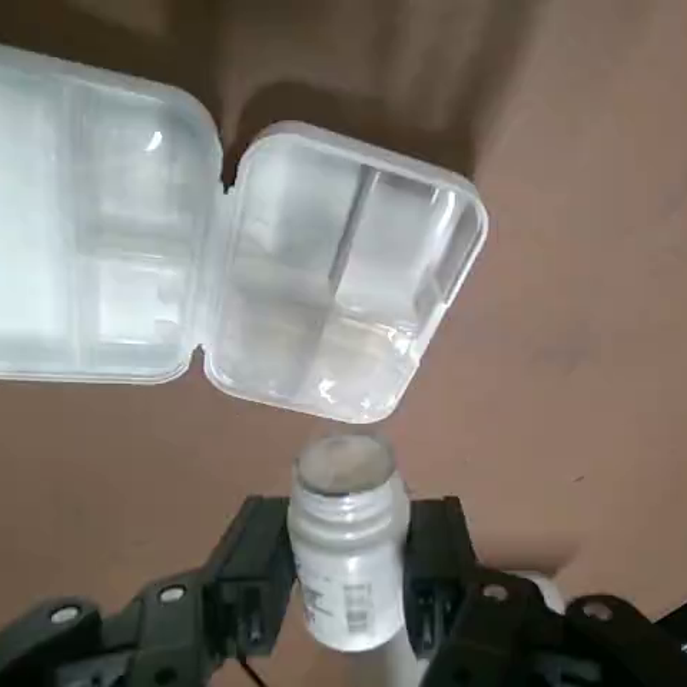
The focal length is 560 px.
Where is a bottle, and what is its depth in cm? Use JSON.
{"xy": [349, 501], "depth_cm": 11.4}
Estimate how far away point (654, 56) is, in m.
0.160
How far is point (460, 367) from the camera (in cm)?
24.5
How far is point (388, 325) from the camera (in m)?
0.194
